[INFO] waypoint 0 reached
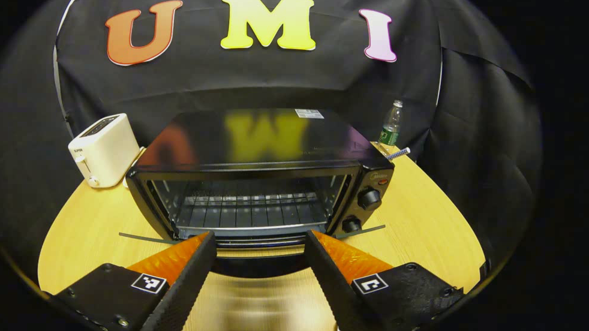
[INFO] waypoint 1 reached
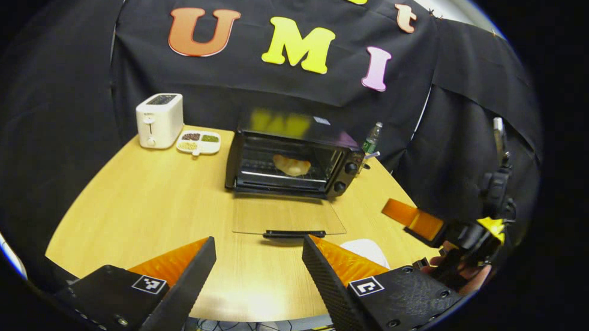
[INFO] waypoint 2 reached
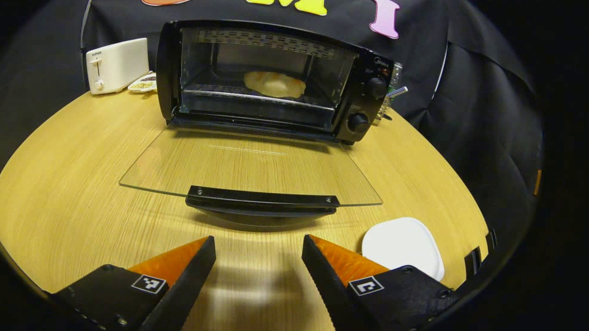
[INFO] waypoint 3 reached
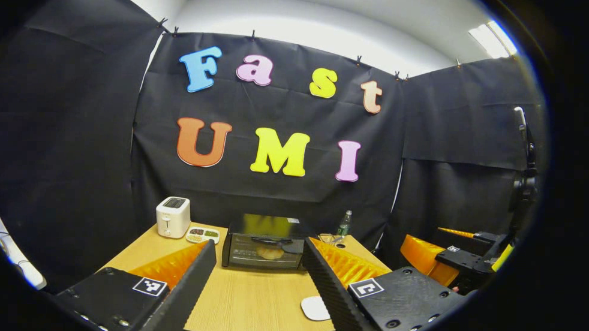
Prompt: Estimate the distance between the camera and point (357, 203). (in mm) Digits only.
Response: 1215

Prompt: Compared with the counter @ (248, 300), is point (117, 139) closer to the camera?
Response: no

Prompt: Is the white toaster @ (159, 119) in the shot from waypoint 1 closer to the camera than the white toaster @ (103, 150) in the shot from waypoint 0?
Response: no

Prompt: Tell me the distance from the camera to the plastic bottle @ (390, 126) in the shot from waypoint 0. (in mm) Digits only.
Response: 511

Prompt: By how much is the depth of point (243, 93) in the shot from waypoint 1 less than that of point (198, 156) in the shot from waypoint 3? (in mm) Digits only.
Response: 179

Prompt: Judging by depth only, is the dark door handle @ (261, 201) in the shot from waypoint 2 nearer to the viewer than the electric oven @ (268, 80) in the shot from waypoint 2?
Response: yes

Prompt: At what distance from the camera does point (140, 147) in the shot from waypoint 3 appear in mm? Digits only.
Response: 775

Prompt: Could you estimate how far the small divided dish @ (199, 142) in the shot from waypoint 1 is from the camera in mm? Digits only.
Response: 566

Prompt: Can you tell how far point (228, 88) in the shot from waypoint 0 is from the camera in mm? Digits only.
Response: 554

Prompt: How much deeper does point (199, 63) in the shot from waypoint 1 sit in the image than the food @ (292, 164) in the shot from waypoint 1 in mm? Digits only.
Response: 131

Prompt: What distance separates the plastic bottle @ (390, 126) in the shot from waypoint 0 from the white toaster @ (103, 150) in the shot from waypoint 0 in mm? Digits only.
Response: 768

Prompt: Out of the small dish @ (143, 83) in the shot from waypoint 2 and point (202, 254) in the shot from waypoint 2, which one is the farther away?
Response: small dish @ (143, 83) in the shot from waypoint 2

